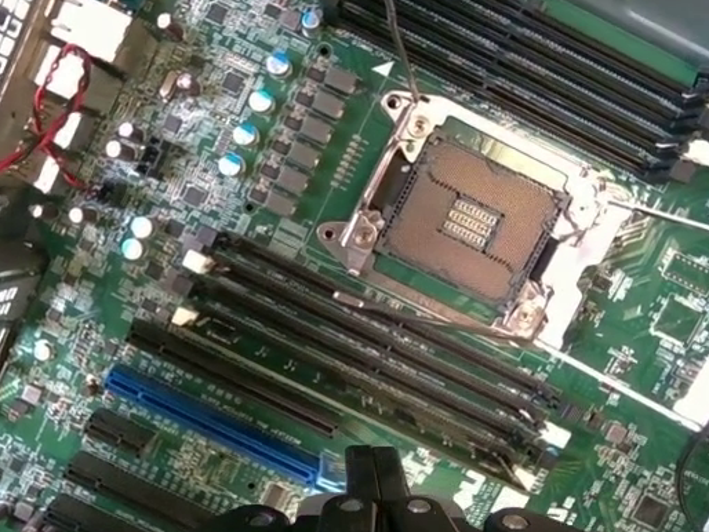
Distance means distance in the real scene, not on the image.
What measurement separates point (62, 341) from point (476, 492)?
0.590 ft

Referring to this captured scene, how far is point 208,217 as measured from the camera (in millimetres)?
211

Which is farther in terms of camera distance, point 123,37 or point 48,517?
point 48,517

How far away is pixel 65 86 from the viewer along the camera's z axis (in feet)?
0.580

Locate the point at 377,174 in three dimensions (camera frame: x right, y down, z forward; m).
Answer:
(0.008, -0.034, 0.201)

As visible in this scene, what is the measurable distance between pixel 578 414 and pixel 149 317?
0.168m

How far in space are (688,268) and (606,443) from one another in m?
0.077

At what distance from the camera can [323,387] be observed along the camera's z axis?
19.3 centimetres

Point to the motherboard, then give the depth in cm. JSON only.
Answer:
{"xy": [232, 113], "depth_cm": 20.7}

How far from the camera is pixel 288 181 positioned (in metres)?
0.205

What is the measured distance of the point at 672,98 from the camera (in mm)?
207

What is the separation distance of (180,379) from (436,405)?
0.104 m

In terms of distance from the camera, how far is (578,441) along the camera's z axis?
22.5 cm

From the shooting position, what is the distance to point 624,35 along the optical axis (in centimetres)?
20.8

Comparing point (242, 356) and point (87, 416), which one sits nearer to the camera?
point (242, 356)

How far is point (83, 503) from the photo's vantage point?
219 millimetres

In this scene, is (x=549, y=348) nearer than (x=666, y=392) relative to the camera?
Yes

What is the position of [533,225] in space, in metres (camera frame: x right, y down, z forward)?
(0.069, -0.016, 0.214)

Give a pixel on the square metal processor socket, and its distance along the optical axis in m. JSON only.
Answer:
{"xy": [473, 214], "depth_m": 0.214}
